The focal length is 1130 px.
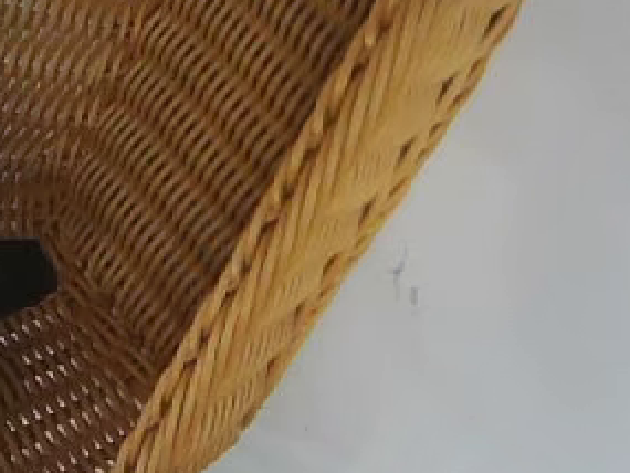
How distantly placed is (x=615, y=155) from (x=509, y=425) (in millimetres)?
82

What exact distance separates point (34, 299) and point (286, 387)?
0.317 ft

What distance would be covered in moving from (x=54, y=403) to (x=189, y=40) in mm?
131

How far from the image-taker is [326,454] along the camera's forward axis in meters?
0.363

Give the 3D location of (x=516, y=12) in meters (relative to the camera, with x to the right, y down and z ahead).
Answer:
(0.055, -0.062, 0.307)

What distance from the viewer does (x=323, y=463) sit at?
1.195 ft

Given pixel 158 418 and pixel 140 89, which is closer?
pixel 158 418

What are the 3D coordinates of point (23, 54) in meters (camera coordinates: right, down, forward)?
(-0.098, -0.061, 0.381)

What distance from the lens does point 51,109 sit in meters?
0.399

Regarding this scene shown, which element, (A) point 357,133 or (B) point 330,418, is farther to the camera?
(B) point 330,418

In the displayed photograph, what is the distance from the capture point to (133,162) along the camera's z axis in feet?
1.324

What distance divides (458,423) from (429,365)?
19 mm

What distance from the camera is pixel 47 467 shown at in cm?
36.3

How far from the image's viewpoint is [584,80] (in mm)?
299

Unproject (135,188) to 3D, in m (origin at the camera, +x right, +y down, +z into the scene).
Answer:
(-0.064, -0.017, 0.404)

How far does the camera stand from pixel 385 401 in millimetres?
347

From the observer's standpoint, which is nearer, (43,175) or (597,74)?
(597,74)

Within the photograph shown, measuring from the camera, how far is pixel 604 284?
29.9 cm

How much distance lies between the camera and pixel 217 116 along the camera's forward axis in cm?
37.9

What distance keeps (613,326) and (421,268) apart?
0.062m
